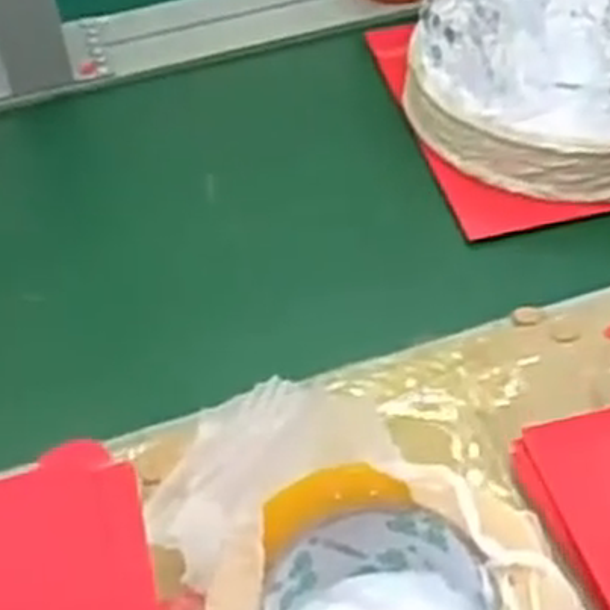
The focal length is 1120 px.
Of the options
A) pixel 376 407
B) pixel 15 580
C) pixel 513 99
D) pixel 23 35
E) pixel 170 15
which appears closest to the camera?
pixel 15 580

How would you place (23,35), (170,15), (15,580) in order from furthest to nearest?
(170,15) > (23,35) > (15,580)

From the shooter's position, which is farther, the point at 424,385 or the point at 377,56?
the point at 377,56

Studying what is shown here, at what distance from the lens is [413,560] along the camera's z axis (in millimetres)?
414

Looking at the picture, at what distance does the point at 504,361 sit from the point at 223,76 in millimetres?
318

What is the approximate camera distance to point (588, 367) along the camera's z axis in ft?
1.665

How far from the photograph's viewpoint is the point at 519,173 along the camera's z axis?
1.967 feet

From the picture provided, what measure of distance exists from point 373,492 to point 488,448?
0.099m

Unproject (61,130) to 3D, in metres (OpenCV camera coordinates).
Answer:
(-0.157, -0.113, 0.733)

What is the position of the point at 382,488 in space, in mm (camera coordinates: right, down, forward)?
(28, 65, 400)

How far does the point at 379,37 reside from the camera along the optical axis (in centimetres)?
74.2

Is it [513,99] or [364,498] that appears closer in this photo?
[364,498]

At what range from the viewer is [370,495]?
401 mm

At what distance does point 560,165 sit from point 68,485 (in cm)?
32.3

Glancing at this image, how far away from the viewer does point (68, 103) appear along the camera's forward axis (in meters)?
0.740

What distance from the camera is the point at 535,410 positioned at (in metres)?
0.492

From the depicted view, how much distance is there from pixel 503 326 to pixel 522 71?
156mm

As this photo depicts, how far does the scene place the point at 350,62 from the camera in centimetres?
73.4

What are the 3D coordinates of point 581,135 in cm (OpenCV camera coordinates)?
(14.6, -9.0, 58.3)

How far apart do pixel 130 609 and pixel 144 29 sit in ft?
1.642

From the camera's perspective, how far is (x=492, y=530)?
1.243 feet

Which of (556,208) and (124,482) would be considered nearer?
(124,482)

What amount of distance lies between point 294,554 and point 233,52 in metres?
0.438
